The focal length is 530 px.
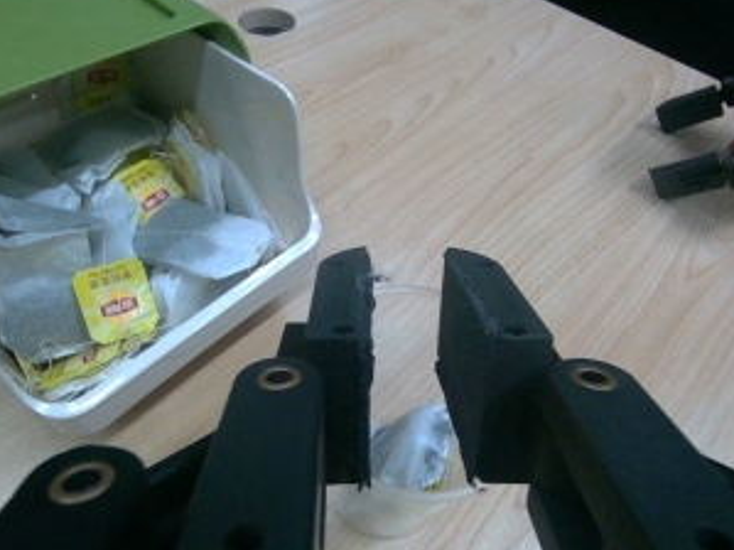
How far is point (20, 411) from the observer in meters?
0.238

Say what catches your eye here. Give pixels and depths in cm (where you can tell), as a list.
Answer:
- small clear cup (394,504)
- green-lidded white box (241,119): 23.5 cm
- tea bag (413,448)

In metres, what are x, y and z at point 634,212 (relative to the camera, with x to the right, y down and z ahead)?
(0.177, -0.042, 0.356)

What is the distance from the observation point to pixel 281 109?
212mm

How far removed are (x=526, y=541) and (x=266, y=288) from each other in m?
0.154

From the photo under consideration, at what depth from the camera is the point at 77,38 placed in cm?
19.9

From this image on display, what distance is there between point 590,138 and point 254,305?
0.986 feet

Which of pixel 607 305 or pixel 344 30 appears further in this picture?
pixel 344 30

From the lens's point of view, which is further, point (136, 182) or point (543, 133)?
point (543, 133)

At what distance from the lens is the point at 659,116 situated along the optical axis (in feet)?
1.339

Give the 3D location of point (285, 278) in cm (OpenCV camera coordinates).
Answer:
(-3.5, 0.2, 23.2)

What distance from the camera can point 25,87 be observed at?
176mm

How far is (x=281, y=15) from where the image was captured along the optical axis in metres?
0.482

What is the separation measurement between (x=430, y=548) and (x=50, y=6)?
273mm

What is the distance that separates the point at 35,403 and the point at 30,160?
12.9cm

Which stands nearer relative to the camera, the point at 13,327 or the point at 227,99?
the point at 13,327

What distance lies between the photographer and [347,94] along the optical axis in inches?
16.21

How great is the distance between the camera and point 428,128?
1.286ft
